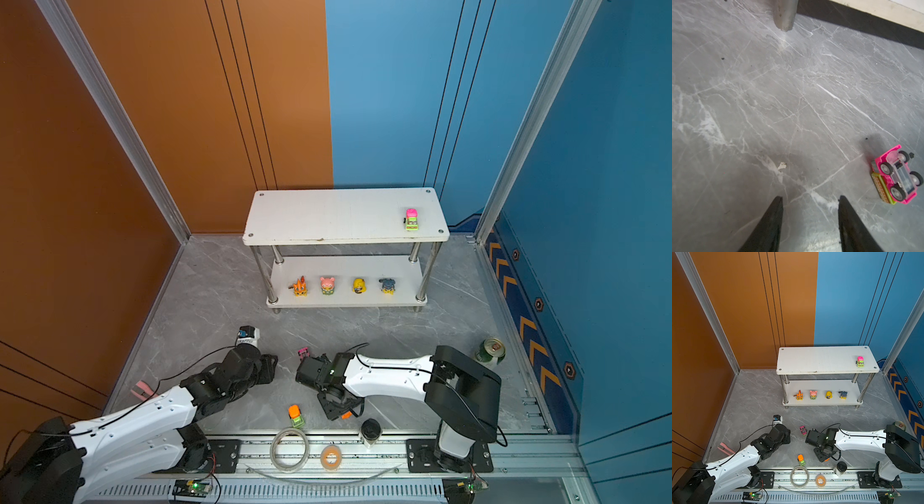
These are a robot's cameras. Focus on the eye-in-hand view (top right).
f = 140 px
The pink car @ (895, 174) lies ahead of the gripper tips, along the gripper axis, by 3 centimeters.
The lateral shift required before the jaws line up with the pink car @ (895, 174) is 8 centimeters right.
